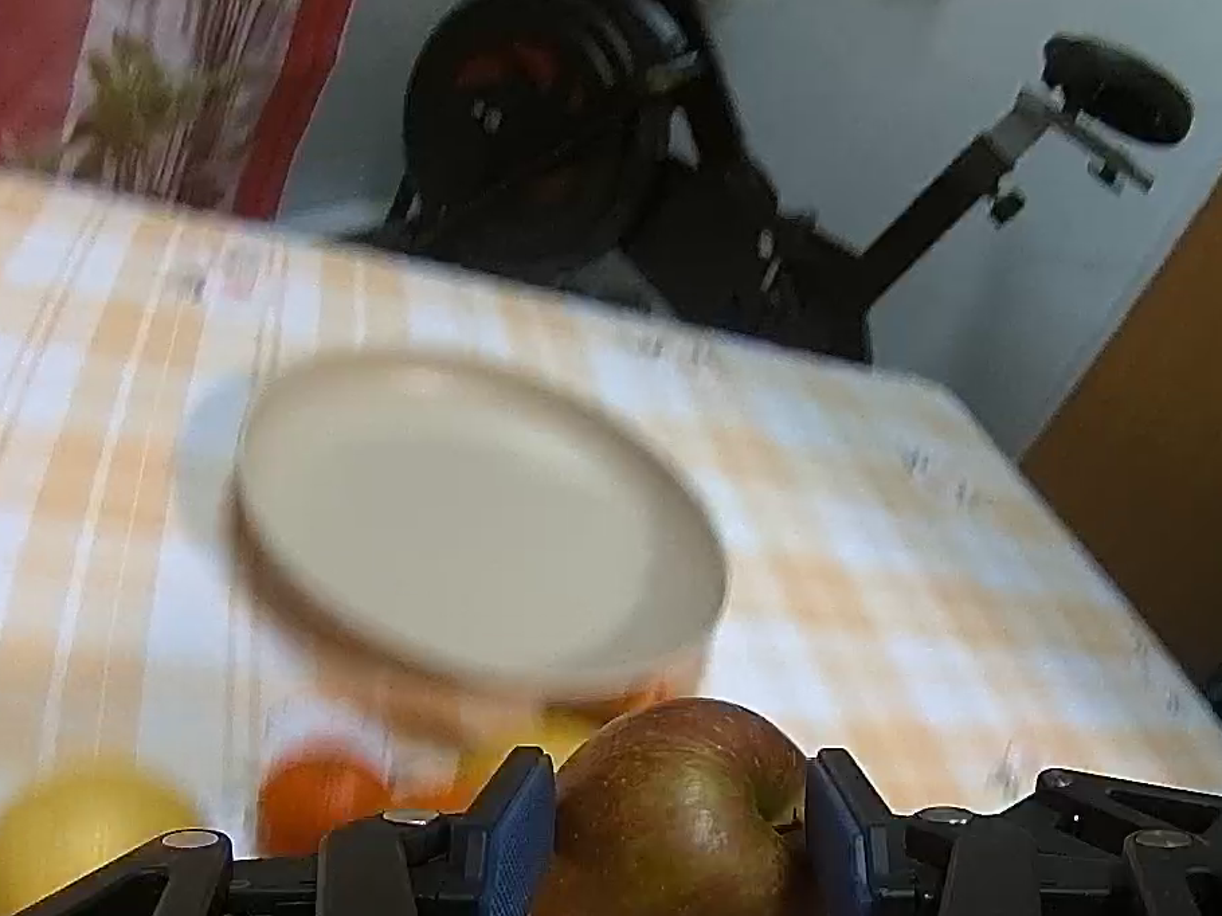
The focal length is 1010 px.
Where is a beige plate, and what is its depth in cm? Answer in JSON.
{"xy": [462, 515], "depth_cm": 38.9}
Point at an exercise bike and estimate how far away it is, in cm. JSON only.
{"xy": [544, 96], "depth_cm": 136.7}
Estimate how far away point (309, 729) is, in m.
0.288
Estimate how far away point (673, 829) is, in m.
0.135
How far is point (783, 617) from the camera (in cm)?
44.1
